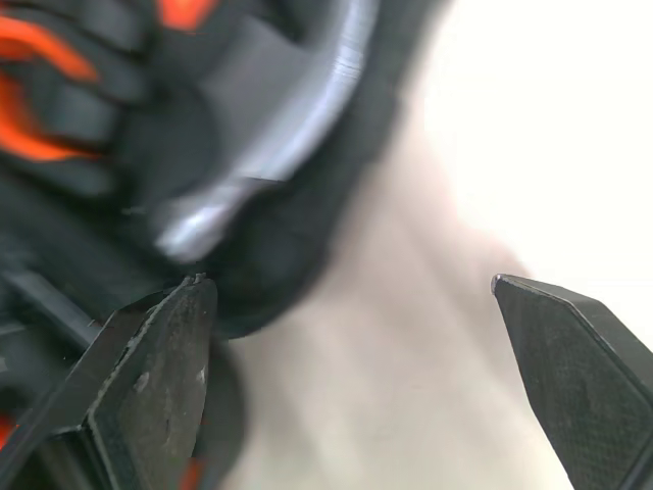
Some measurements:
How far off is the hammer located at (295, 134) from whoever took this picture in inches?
3.9 inches.
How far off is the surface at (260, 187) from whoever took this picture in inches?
4.1 inches.
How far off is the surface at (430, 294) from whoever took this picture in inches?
4.4 inches.
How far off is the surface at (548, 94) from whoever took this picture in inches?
4.0 inches.
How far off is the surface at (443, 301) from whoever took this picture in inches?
4.3 inches.
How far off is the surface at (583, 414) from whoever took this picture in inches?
2.7 inches.
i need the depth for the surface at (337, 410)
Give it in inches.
4.8 inches.
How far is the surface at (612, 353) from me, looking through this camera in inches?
2.4 inches.
